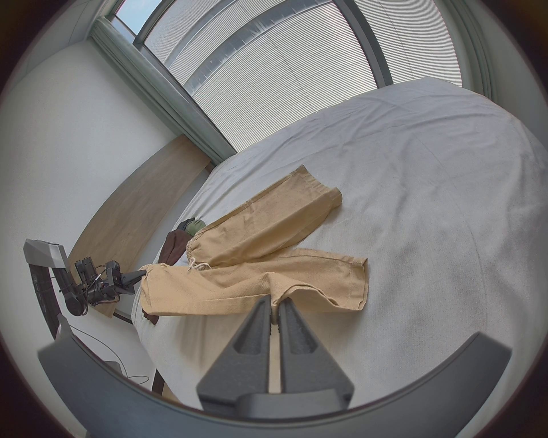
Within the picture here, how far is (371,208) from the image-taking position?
0.777ft

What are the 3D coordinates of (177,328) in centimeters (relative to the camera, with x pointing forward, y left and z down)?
(31.5, 27.3, 31.1)

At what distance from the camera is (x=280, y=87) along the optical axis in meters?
0.854

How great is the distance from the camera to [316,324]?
17.7 centimetres

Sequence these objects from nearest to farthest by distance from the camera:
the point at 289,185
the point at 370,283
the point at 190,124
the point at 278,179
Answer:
1. the point at 370,283
2. the point at 289,185
3. the point at 278,179
4. the point at 190,124

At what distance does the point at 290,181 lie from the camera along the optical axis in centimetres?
42.8

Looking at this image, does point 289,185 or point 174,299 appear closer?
point 174,299

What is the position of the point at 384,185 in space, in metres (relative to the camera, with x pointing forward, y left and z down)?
(0.247, -0.219, -0.067)

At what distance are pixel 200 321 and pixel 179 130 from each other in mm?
1519

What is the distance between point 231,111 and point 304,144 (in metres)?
0.902

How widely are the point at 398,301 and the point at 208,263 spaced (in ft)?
1.302

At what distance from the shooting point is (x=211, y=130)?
112.2 centimetres

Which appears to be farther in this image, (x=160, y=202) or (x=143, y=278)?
(x=160, y=202)

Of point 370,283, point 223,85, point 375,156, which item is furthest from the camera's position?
point 223,85

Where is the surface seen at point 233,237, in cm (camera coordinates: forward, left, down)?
(41.2, 11.3, 5.2)

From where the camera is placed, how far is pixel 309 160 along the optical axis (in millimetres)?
462

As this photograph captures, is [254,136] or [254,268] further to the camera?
[254,136]

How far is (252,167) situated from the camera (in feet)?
2.304

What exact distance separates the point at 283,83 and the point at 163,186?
3.824 ft

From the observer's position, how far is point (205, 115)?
110.4 cm

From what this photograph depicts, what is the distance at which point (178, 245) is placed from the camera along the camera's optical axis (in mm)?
552

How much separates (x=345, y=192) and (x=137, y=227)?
1.130 m

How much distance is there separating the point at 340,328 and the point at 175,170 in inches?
54.00
